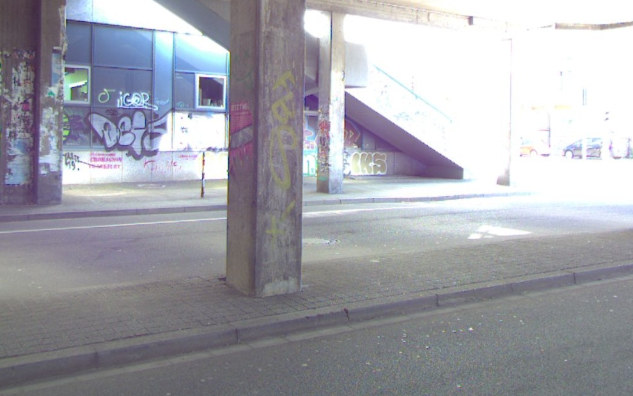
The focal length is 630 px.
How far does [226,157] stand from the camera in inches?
216

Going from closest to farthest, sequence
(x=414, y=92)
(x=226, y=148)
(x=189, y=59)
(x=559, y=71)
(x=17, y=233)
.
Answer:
(x=226, y=148), (x=17, y=233), (x=189, y=59), (x=414, y=92), (x=559, y=71)

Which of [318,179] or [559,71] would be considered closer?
[318,179]

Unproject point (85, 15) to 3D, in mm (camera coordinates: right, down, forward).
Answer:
(-5951, -4493, 15410)

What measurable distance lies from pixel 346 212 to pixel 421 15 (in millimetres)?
8152

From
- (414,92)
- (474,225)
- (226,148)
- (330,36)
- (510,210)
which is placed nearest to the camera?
(226,148)

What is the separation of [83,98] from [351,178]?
7891 millimetres

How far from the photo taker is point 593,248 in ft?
26.2

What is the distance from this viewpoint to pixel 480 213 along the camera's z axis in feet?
39.8

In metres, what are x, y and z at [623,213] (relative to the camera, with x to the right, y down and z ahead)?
(5.70, 0.23, 12.50)

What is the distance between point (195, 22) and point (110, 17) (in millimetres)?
2341

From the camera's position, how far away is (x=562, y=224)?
10700 millimetres

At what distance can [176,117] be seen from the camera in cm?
1728

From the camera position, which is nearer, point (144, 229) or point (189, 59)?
point (144, 229)

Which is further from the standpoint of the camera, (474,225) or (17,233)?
(474,225)

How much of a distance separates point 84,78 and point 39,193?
4843 millimetres

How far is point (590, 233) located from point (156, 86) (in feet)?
38.4

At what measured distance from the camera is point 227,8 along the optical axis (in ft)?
17.6

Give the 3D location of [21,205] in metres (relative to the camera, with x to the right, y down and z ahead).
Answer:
(-5.36, 0.15, 11.06)

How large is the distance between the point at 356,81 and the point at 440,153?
17.5ft

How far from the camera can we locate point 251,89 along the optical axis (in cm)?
510

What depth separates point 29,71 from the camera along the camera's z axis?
11.6 metres

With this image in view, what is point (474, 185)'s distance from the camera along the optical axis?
1846 centimetres
